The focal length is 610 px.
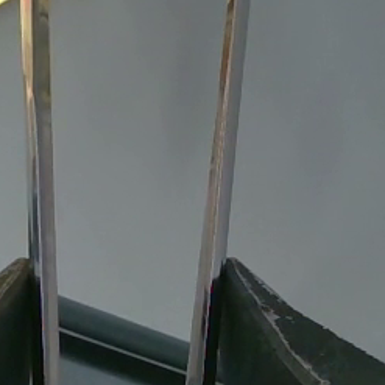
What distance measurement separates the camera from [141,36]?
23.6 centimetres

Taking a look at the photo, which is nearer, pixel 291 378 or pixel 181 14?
pixel 291 378

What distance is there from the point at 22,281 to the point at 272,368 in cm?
5.6

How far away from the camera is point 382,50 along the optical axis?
232mm

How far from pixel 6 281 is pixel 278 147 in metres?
0.15

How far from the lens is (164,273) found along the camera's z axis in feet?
0.92

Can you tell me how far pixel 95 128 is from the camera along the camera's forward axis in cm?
25.3

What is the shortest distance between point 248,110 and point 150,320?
0.370 feet

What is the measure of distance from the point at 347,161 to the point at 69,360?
16.6 cm

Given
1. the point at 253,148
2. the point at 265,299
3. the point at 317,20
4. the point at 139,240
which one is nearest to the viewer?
the point at 265,299

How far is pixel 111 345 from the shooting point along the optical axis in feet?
1.02

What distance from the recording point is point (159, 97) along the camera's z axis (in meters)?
0.24

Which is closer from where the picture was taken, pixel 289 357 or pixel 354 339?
pixel 289 357

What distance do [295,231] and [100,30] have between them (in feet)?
0.38

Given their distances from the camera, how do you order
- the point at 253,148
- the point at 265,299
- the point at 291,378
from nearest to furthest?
1. the point at 291,378
2. the point at 265,299
3. the point at 253,148

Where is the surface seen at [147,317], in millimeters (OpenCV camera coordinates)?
(-22, 59, 291)

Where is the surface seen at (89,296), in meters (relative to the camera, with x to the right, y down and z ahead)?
(-0.049, 0.050, 0.288)

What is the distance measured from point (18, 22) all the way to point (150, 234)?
0.11m

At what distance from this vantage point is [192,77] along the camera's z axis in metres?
0.24

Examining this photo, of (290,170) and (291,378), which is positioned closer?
(291,378)

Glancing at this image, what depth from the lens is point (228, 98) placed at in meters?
0.24

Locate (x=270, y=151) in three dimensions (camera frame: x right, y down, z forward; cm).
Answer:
(3.1, -1.7, 25.2)

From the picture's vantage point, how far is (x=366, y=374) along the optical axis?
0.08 metres
